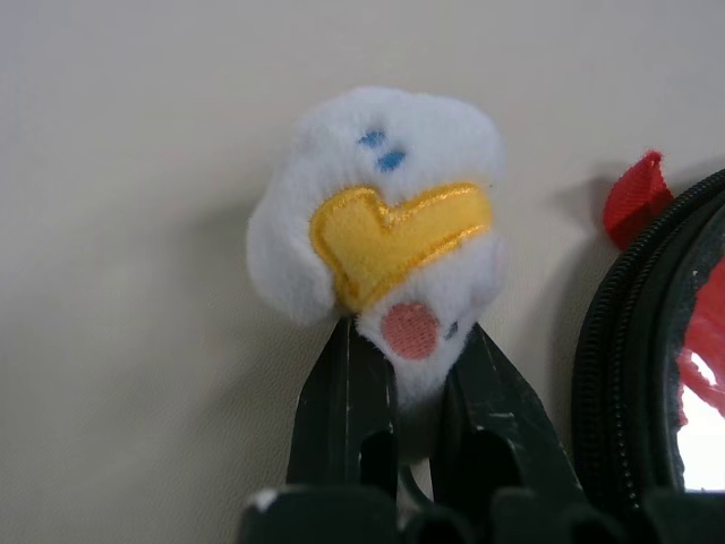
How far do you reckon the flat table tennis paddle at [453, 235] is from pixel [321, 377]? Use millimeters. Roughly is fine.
I don't see any flat table tennis paddle in this image.
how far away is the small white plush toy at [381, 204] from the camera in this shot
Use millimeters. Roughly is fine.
Roughly 72 mm
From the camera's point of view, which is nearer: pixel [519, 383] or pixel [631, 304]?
Pixel [519, 383]
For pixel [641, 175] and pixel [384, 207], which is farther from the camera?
Pixel [641, 175]
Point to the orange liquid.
No orange liquid in view, so I can't say.
